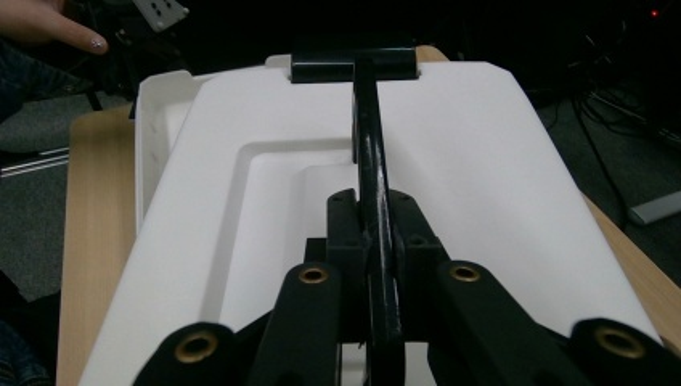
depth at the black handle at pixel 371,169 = 9.4cm
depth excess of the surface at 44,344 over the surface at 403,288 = 31.3cm
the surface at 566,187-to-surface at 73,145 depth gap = 29.1cm
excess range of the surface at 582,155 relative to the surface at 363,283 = 122.3cm
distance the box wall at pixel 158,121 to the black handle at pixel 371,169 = 34.5cm
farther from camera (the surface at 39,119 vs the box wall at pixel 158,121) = the surface at 39,119
